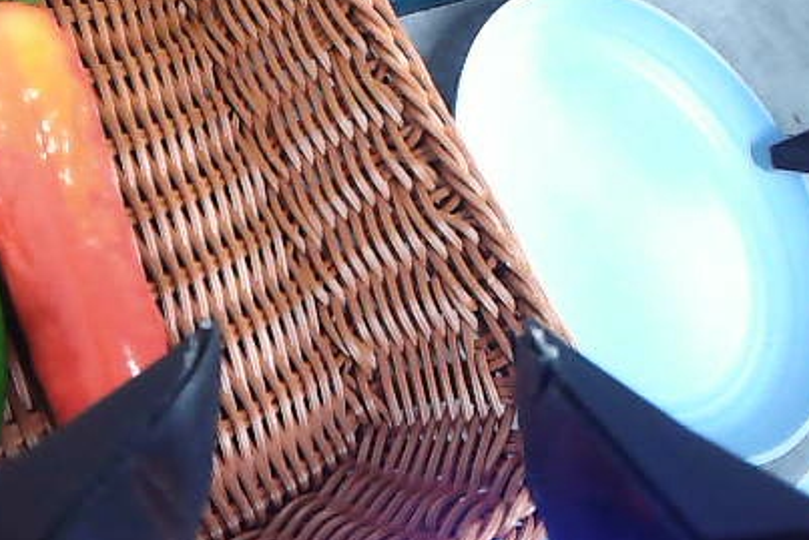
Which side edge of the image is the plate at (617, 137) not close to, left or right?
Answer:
Left
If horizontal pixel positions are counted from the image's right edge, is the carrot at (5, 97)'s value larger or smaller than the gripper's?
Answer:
Larger
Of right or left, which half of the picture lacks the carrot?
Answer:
Right
